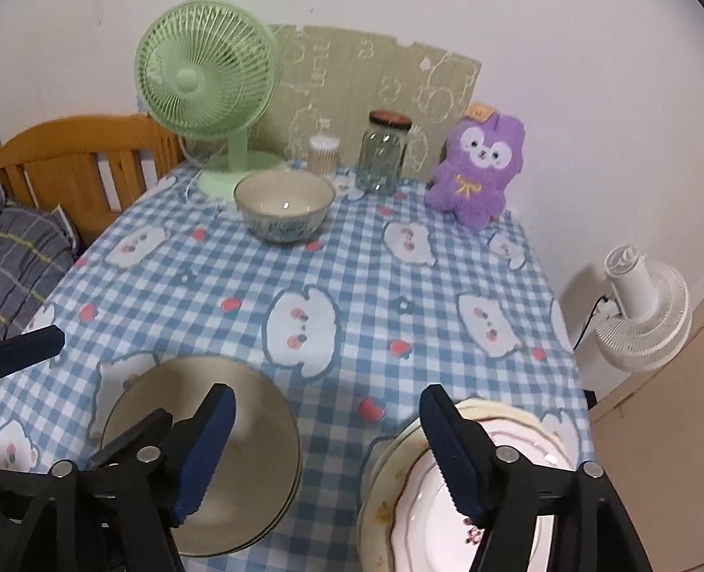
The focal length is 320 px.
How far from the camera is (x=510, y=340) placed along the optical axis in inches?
14.24

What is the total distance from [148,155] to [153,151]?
53mm

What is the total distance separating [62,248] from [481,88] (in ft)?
3.621

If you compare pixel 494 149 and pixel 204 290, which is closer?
pixel 204 290

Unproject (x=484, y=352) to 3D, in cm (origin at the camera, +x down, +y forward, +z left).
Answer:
(7.3, 34.1, -15.3)

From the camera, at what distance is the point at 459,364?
323mm

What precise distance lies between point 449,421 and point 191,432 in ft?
0.251

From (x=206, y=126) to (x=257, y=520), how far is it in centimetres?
44.7

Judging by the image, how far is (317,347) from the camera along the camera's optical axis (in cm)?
31.1

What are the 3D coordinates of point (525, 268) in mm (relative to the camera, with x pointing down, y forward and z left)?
(-32, 464, -281)

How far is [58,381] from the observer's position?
0.216 meters

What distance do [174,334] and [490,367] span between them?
0.341m

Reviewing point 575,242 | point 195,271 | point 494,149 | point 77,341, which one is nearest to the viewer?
point 77,341

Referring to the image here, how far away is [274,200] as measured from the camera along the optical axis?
0.421 metres

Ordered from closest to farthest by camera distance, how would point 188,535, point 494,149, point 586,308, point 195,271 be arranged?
1. point 188,535
2. point 195,271
3. point 494,149
4. point 586,308

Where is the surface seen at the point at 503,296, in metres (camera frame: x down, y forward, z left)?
(0.012, 0.418, -0.214)

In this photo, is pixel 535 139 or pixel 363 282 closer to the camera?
pixel 363 282

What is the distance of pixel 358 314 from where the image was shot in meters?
0.350

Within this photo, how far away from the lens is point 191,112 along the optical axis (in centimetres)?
34.3

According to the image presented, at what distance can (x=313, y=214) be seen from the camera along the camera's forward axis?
1.171ft

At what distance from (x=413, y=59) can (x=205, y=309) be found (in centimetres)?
51.8

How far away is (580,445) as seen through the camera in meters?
0.264

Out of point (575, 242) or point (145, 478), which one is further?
point (575, 242)
